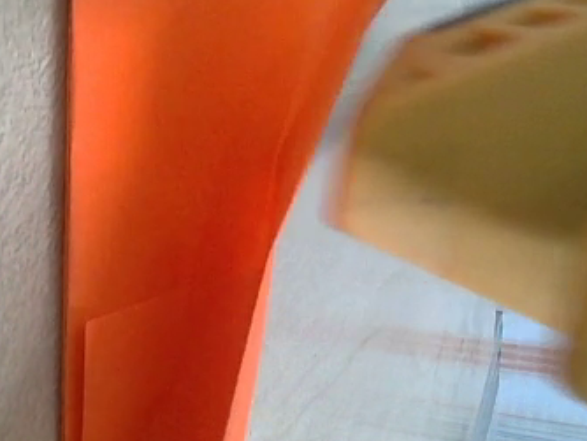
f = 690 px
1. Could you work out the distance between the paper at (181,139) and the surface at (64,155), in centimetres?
2.3
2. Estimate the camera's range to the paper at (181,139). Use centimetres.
9.4
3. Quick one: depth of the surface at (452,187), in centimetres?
9.4
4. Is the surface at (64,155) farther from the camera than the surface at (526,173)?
No.
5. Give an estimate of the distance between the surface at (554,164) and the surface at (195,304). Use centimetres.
5.5
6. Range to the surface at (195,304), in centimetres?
10.0
